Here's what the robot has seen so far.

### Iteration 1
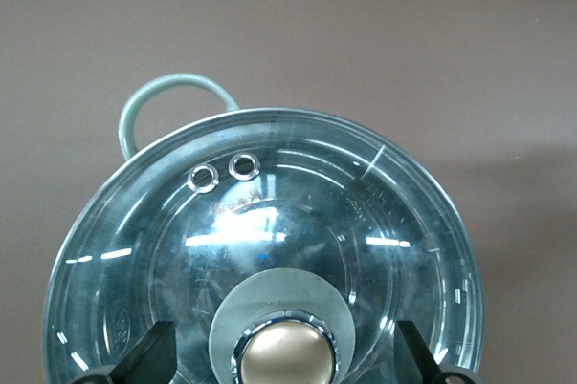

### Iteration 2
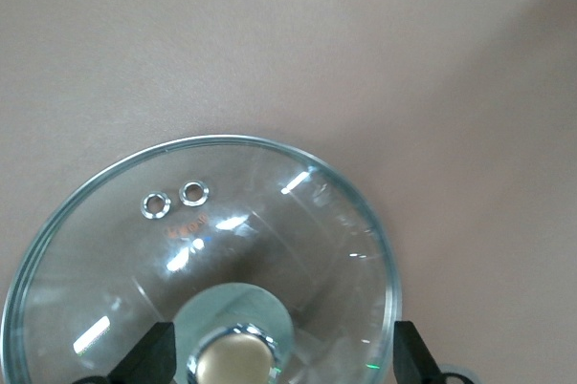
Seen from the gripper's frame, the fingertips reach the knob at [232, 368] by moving 3 cm left, 3 cm down and 2 cm forward.
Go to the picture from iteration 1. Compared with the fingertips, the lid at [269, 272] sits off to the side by 1 cm left.
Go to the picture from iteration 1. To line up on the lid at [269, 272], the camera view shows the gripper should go up.
